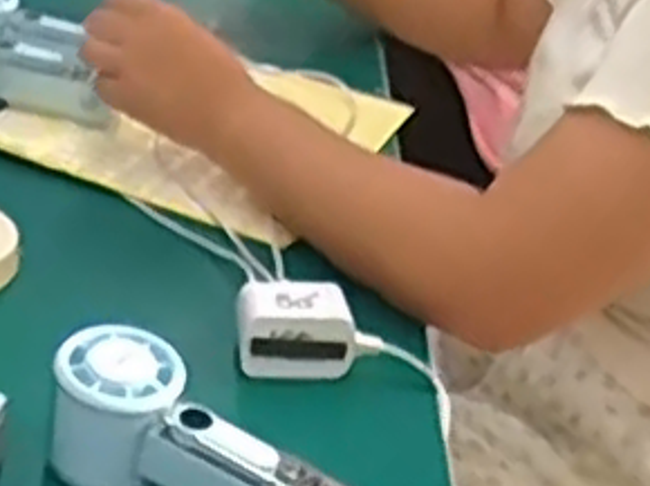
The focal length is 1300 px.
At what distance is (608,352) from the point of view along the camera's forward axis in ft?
2.71

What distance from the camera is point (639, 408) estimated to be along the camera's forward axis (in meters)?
0.83

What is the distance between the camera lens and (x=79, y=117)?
2.929ft

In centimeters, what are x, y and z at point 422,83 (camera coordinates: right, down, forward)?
(10.2, -16.7, 138.7)

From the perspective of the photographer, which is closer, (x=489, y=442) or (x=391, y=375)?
(x=391, y=375)

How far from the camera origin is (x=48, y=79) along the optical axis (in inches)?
34.88

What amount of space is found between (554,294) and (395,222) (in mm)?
102

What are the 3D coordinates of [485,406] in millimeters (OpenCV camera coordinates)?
(109, 111, 885)

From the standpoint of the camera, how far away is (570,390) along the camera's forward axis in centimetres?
82.1

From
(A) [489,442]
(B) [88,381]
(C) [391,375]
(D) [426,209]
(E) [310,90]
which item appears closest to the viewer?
(B) [88,381]

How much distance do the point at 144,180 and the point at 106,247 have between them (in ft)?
0.19

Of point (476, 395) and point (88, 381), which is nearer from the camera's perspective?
point (88, 381)

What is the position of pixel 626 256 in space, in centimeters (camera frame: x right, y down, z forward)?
(16.9, 0.8, 73.8)

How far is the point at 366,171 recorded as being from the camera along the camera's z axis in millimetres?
783

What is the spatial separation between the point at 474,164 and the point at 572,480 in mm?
618

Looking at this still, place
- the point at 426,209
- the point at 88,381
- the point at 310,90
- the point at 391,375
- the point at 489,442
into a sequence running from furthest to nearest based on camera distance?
the point at 310,90
the point at 489,442
the point at 426,209
the point at 391,375
the point at 88,381

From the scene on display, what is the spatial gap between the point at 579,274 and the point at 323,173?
163 millimetres

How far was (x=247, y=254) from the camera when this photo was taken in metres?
0.77

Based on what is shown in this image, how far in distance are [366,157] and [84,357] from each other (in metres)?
0.27

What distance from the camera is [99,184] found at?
0.82m

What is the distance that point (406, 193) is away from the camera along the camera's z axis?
77.1cm

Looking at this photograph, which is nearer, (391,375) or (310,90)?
(391,375)

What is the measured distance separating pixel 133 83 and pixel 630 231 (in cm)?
31.2
